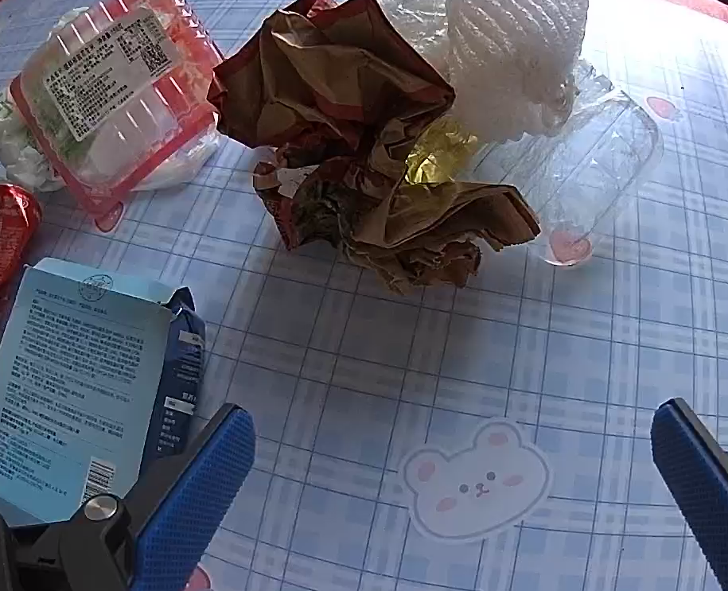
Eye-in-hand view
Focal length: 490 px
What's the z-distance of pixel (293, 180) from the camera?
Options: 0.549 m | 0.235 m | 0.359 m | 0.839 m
0.235 m
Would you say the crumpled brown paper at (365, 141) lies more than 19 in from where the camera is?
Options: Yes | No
No
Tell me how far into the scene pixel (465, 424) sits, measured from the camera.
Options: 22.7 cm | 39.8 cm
22.7 cm
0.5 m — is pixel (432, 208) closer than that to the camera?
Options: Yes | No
Yes
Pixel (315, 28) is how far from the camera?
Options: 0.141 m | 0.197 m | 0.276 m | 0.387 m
0.197 m
